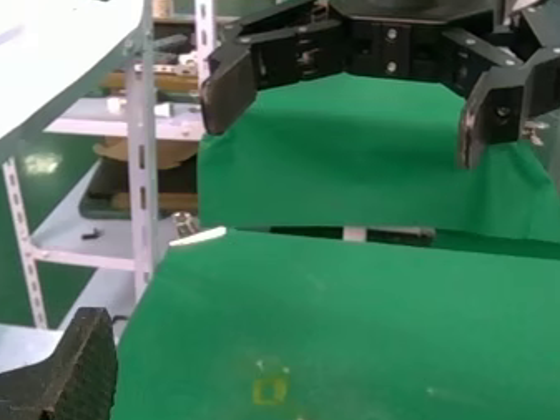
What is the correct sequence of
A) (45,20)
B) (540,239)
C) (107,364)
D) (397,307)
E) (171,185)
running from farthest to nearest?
1. (171,185)
2. (540,239)
3. (397,307)
4. (45,20)
5. (107,364)

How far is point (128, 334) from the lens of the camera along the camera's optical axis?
74.1 cm

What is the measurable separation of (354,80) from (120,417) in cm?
101.2

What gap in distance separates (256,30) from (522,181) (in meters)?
1.117

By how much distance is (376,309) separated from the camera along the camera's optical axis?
2.581 ft

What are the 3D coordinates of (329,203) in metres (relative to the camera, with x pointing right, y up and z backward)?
(0.099, 0.011, -1.433)

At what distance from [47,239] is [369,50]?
1.562 m

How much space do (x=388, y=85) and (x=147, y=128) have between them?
0.803 meters

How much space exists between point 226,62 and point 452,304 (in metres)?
0.561

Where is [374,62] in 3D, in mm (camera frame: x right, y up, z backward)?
(44, 68, -343)

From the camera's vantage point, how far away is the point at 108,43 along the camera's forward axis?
0.643 metres

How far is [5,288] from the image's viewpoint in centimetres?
213.2

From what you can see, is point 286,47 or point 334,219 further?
point 334,219

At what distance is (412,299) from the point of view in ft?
2.645

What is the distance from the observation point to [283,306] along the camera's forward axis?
2.594ft

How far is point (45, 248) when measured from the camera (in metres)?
1.743

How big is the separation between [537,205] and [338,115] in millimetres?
406

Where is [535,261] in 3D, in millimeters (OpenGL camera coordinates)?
(317, -64, -886)

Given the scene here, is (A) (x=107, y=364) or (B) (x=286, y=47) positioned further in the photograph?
(B) (x=286, y=47)

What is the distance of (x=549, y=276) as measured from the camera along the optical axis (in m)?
0.856

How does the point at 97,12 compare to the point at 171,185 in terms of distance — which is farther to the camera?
the point at 171,185

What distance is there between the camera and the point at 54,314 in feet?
6.643

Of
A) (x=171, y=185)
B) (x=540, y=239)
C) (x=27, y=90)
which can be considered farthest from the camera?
(x=171, y=185)
